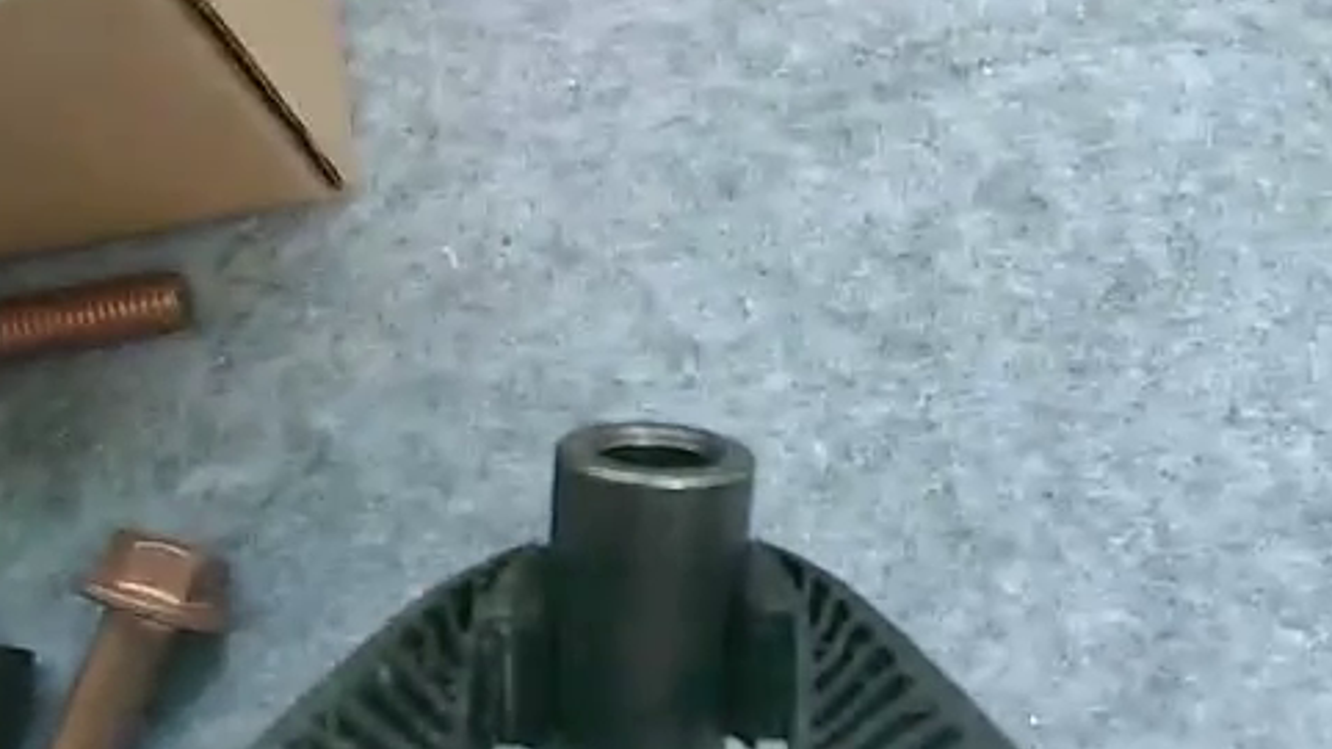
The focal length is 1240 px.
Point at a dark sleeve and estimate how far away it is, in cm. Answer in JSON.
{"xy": [653, 623], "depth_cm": 11.4}
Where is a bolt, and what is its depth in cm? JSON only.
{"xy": [100, 722], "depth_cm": 16.1}
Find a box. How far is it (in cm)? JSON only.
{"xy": [78, 111], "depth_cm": 15.6}
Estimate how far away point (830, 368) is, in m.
0.181
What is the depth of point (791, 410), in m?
0.179
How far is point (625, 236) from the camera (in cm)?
18.8
